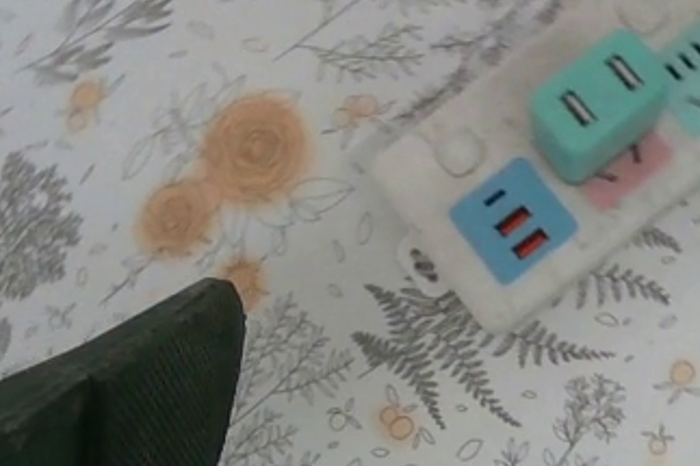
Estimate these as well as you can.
With the gripper at the image centre, which of its sides is more likely to bump the teal plug, right or left?
Right

Measuring x from the photo's centre, increasing to the left, is the teal plug's horizontal error positive or negative?
Negative

